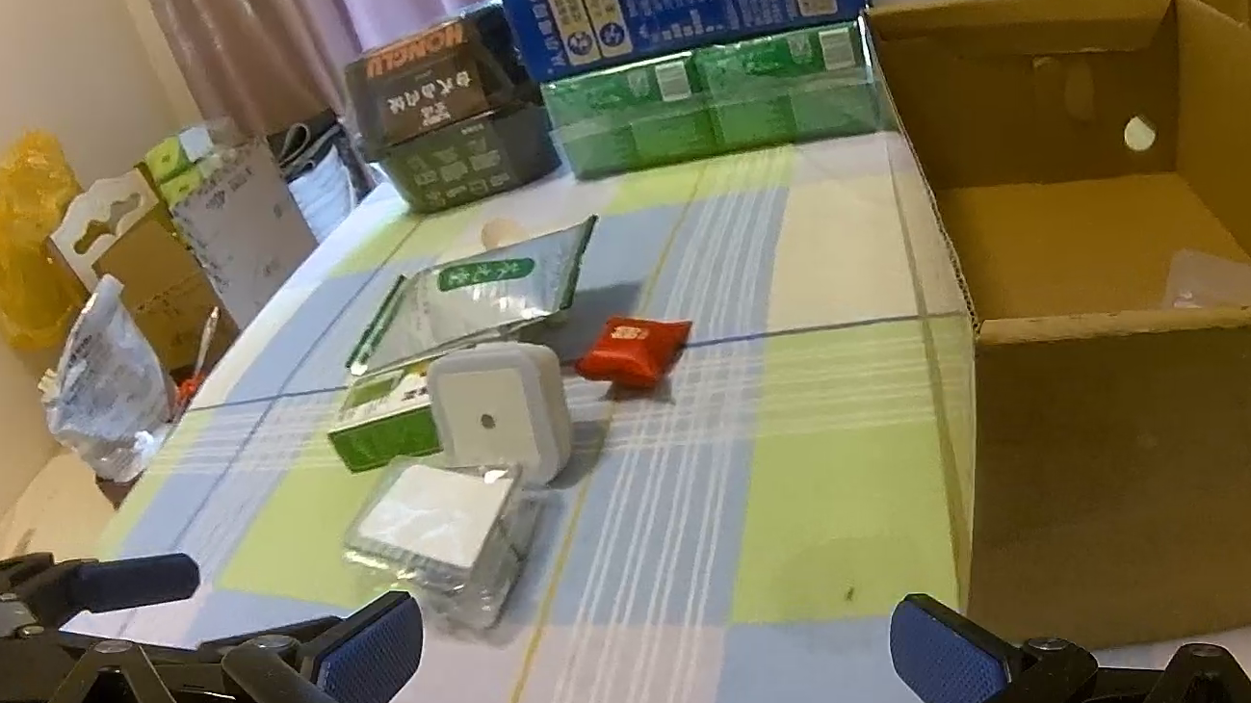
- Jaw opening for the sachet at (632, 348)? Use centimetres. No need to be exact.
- I'd say 5 centimetres.
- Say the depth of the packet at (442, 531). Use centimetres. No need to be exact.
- Close to 28 centimetres.
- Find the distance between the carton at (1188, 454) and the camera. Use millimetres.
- Estimated at 135 millimetres.
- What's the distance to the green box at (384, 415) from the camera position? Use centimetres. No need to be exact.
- 37 centimetres or so.
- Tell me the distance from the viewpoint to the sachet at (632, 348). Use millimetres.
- Around 368 millimetres.
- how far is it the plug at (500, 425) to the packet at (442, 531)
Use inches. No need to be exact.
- Around 3 inches.
